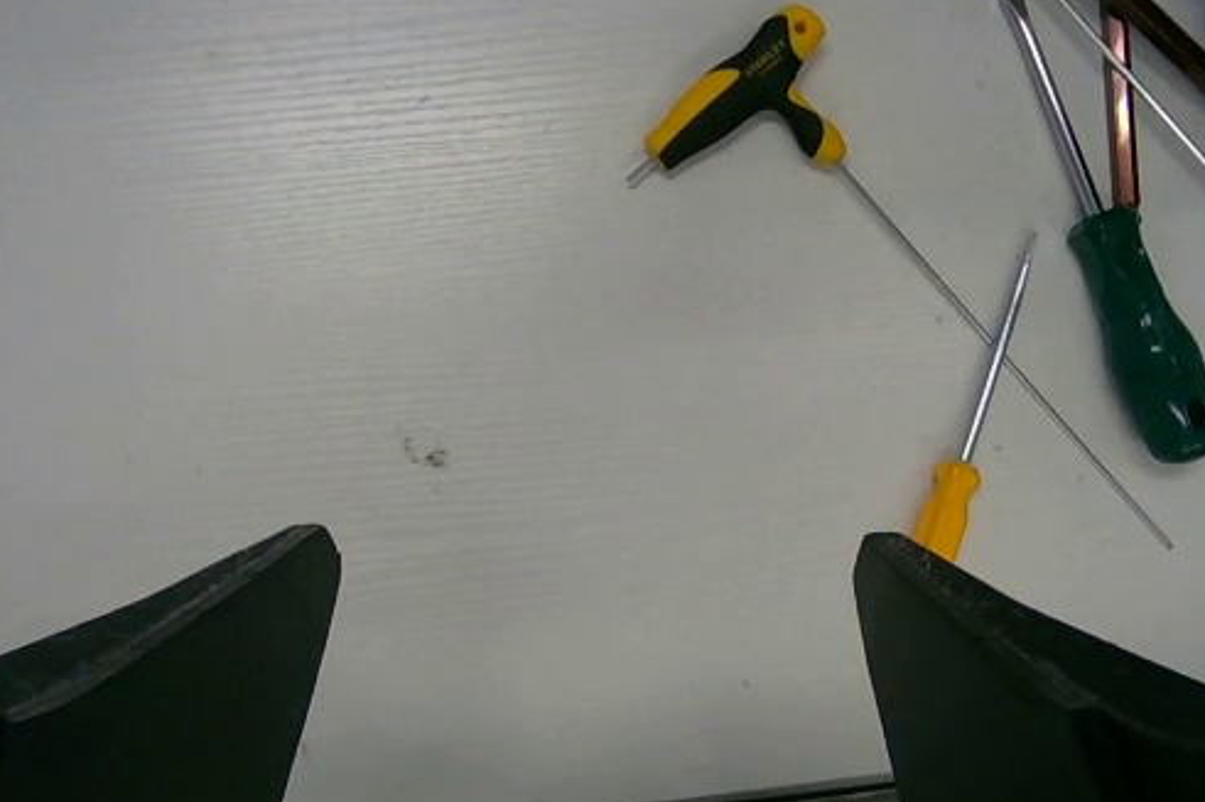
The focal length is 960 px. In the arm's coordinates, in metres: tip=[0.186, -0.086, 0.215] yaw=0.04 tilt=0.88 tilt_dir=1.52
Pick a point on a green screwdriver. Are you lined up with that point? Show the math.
Green screwdriver: pixel (1149, 349)
Going straight down, the gripper lands at: (560, 484)
Gap right in the picture ≈ 0.212 m
Gap up in the picture ≈ 0.050 m
Picture right, in the arm's axes = (cos(yaw), sin(yaw)) = (cos(0.04), sin(0.04)) = (0.999, 0.040)
Picture up, in the arm's axes = (-sin(yaw), cos(yaw)) = (-0.040, 0.999)
Move = gap right × picture right + gap up × picture up = 0.212 × (0.999, 0.040) + 0.050 × (-0.040, 0.999) = (0.210, 0.058) m
New position = tip + move = (0.186, -0.086) + (0.210, 0.058) = (0.396, -0.028) m
Length of the move = √(0.210² + 0.058²) = 0.218 m
Lined up (within 0.02 m)? 0.218 ≥ 0.02, so no
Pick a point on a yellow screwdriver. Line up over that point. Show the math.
Yellow screwdriver: pixel (943, 521)
Going straight down, the gripper lands at: (560, 484)
Gap right in the picture ≈ 0.141 m
Gap up in the picture ≈ -0.014 m
Picture right, in the arm's axes = (cos(yaw), sin(yaw)) = (cos(0.04), sin(0.04)) = (0.999, 0.040)
Picture up, in the arm's axes = (-sin(yaw), cos(yaw)) = (-0.040, 0.999)
Move = gap right × picture right + gap up × picture up = 0.141 × (0.999, 0.040) + (-0.014) × (-0.040, 0.999) = (0.141, -0.008) m
New position = tip + move = (0.186, -0.086) + (0.141, -0.008) = (0.327, -0.094) m
Length of the move = √(0.141² + (-0.008)²) = 0.141 m
Lined up before the move (within 0.02 m)? 0.141 ≥ 0.02, so no
